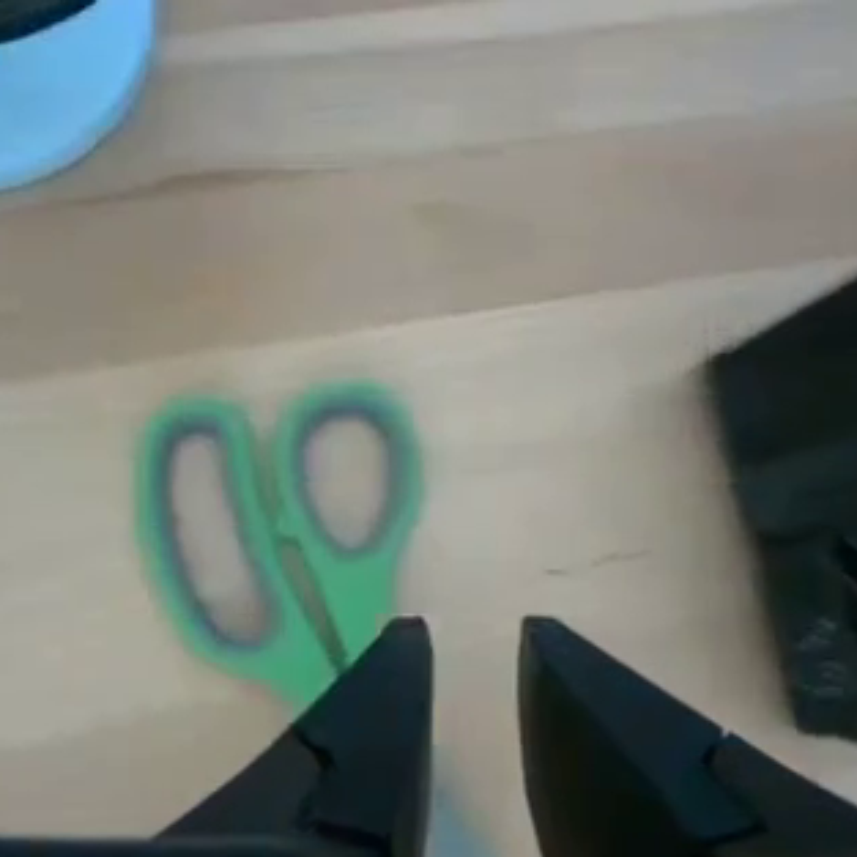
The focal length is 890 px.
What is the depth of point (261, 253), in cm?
24.4
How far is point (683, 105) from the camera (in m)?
0.26
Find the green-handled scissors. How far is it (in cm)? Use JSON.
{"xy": [288, 661], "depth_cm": 23.2}
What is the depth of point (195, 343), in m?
0.24
